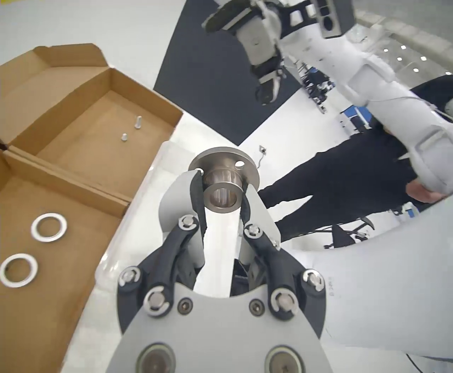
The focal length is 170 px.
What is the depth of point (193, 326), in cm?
5.3
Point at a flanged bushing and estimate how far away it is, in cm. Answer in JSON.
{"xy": [227, 163], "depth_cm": 11.9}
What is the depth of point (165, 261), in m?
0.071
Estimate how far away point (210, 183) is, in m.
0.123
